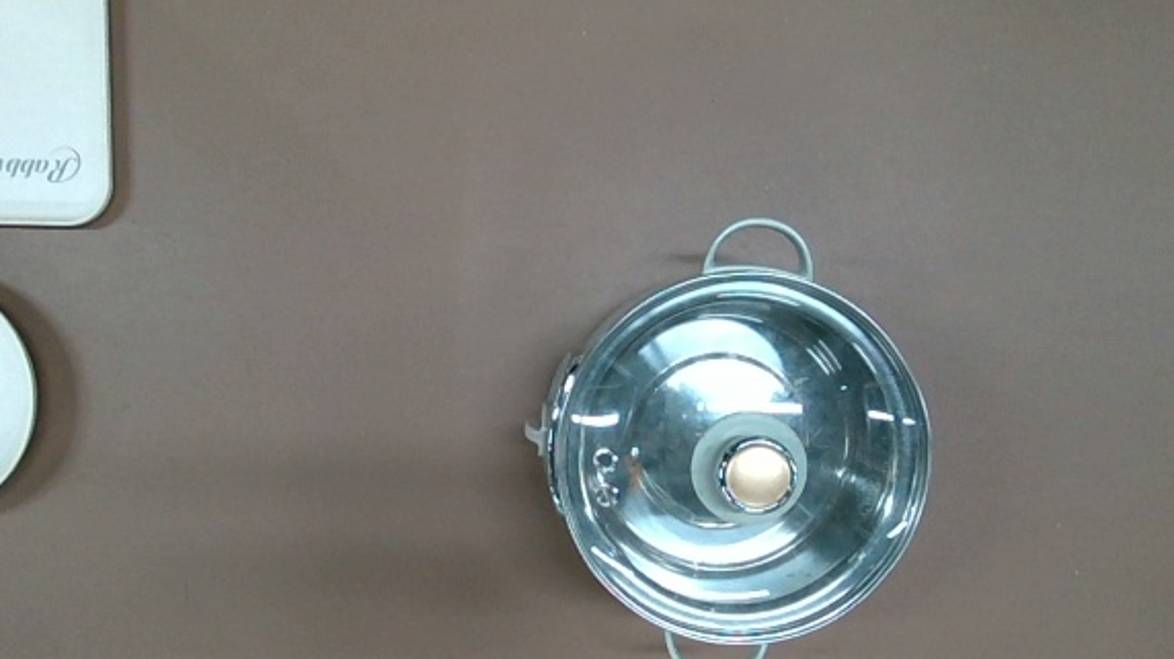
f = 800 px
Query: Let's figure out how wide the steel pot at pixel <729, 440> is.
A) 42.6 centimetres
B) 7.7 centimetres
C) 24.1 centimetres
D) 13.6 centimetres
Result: C
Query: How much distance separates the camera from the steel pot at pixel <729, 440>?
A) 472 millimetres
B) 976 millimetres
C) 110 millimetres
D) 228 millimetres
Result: A
